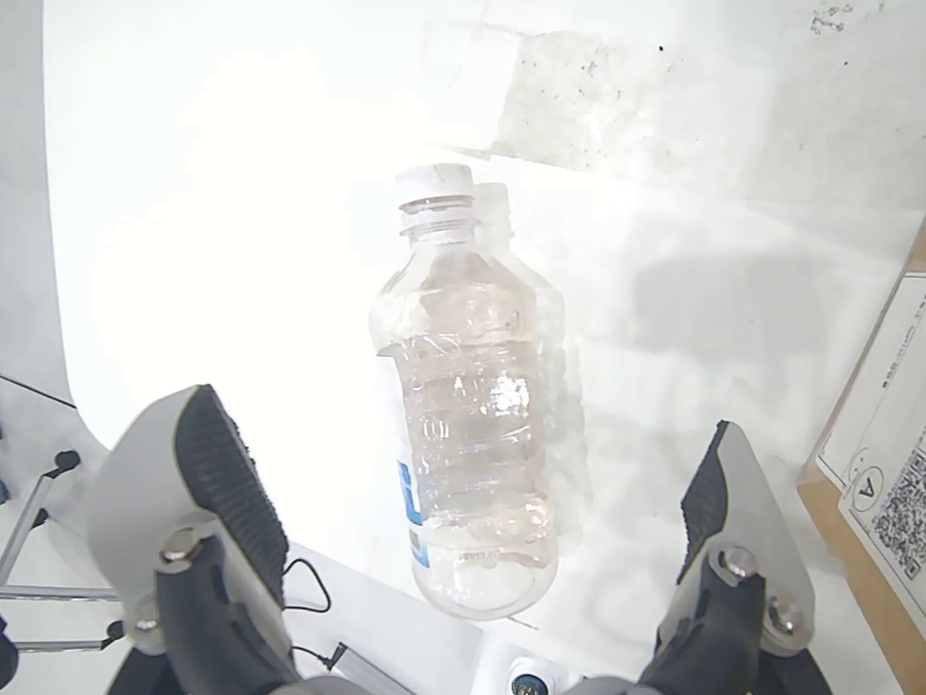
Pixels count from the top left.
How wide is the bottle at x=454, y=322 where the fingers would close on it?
My estimate is 2.3 inches.

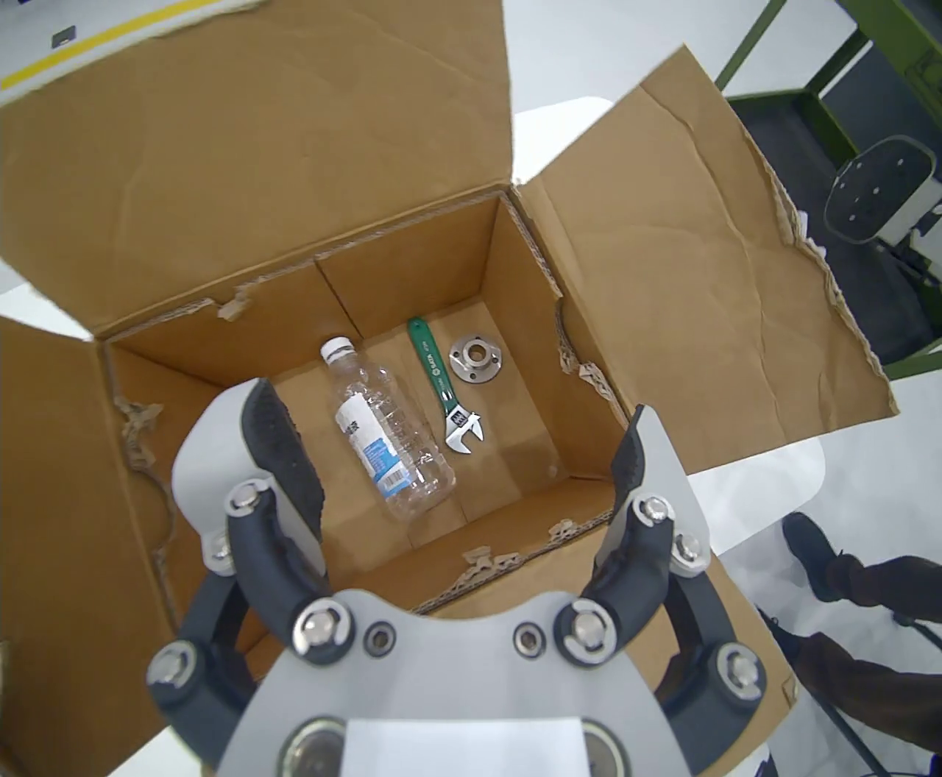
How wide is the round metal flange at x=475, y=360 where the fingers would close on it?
My estimate is 2.3 inches.

